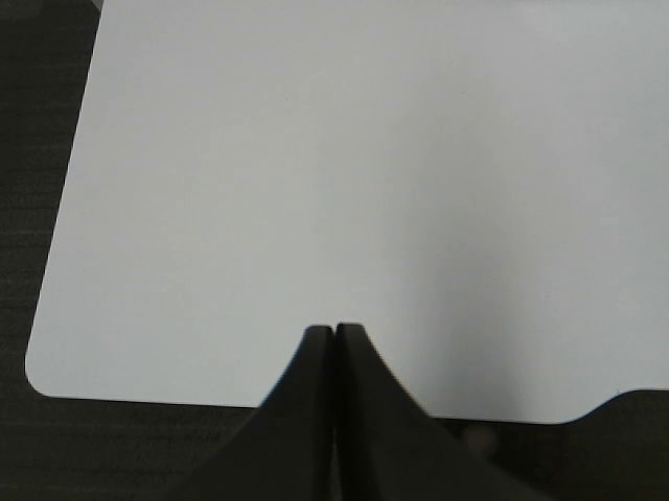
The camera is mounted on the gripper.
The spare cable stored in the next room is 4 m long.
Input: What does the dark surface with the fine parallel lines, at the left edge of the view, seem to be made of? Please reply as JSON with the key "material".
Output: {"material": "wood or a wood-look material"}
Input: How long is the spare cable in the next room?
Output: 4 m
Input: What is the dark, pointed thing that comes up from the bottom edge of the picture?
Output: The gripper's fingers
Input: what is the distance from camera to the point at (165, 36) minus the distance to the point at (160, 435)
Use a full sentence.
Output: Depth-wise, the point at (165, 36) exceeds the point at (160, 435) by 0.119 m.
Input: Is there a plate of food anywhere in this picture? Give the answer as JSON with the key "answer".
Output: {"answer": "no"}
